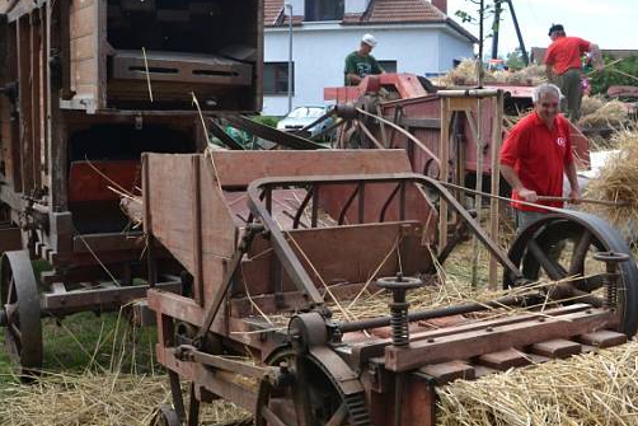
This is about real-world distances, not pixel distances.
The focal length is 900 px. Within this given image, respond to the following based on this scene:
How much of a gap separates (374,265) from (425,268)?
1.06 ft

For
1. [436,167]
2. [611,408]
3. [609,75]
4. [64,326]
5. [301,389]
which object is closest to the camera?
[611,408]

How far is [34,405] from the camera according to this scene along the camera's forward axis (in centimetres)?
522

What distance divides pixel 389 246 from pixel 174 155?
3.58 ft

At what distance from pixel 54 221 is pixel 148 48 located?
150 cm

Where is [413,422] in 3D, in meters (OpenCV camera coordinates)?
(0.30, 0.66, 2.81)

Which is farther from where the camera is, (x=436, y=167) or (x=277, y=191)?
(x=436, y=167)

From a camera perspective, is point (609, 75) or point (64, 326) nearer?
point (64, 326)

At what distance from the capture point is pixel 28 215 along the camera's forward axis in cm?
654

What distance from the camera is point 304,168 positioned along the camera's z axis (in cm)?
426

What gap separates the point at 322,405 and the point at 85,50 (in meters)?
3.23

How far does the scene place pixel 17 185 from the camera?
719 centimetres

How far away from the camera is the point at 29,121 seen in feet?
22.2

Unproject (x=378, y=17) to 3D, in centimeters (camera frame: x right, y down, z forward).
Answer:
(228, -758, 3458)

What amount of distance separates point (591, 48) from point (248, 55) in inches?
247

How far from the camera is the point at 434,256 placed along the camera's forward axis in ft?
14.6

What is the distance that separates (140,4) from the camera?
20.1 feet

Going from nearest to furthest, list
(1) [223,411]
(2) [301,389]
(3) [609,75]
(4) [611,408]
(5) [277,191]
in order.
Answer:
(4) [611,408] < (2) [301,389] < (1) [223,411] < (5) [277,191] < (3) [609,75]

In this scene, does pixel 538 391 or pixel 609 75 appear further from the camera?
pixel 609 75

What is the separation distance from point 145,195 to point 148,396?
1.32m

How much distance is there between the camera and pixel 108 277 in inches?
244

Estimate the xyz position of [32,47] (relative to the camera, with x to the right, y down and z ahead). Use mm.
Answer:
(-2012, -1165, 6473)

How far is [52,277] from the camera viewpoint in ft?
19.3
